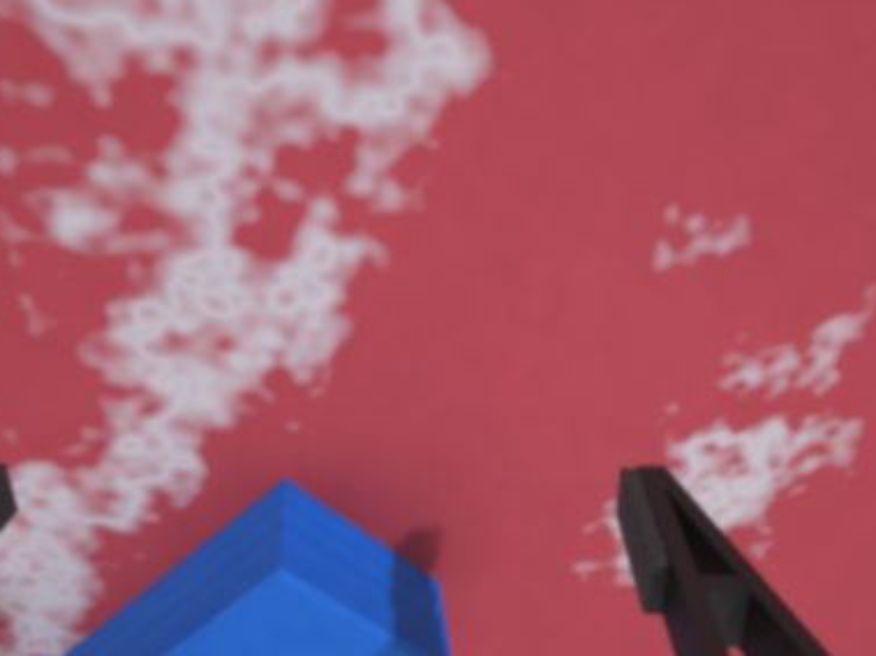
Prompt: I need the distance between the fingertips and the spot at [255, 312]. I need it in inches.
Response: 1.2 in

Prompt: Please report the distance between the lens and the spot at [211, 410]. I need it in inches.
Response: 5.4 in

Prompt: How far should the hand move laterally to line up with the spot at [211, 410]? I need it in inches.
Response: left by 0.8 in

